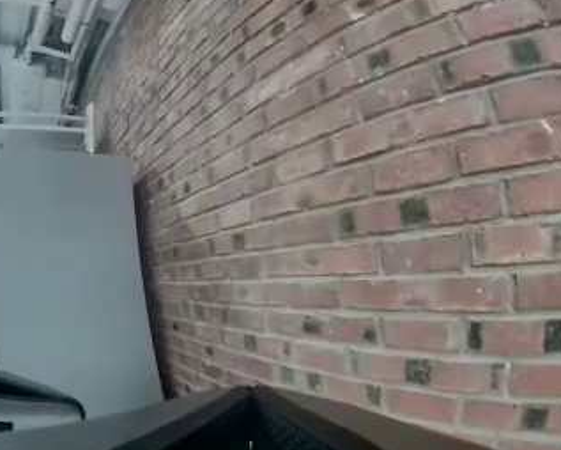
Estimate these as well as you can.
Seen from the camera, point (229, 133) lies at a depth of 60.9 cm.
From the lens, point (192, 365) is about 75.1 cm away.
In this photo, of point (22, 149) and point (464, 279), the more distant one is point (22, 149).
Point (315, 374) has a depth from the camera of 46.1 cm.
Between point (317, 62) and point (393, 257), the one that lies farther from the camera is point (317, 62).
The direct distance between point (192, 365) and point (315, 374) works out to 48.7 cm.
